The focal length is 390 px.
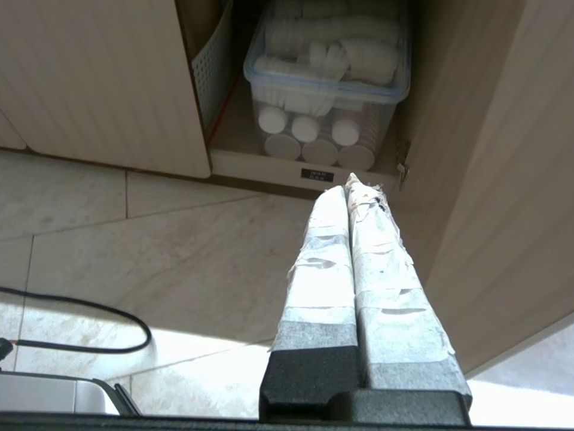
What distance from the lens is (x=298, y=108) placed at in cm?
74.1

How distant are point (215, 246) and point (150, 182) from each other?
0.249 meters

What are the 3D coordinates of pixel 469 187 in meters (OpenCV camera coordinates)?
(0.224, -0.034, 0.455)

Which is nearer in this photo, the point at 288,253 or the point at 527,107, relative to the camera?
the point at 527,107

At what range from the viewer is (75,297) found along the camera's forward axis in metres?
0.772

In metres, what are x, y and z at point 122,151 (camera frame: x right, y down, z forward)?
(-0.358, -0.140, 0.863)

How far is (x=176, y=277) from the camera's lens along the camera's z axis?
800mm

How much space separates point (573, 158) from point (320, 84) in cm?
47.3

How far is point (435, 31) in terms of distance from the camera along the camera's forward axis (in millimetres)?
625

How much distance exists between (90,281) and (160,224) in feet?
0.589

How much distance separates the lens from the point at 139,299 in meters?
0.771

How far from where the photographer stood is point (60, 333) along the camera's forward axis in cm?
73.0

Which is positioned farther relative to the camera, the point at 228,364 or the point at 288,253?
the point at 288,253

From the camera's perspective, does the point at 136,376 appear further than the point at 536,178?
Yes

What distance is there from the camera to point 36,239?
2.772 ft

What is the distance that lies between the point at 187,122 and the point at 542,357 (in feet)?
2.729

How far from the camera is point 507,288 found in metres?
0.357
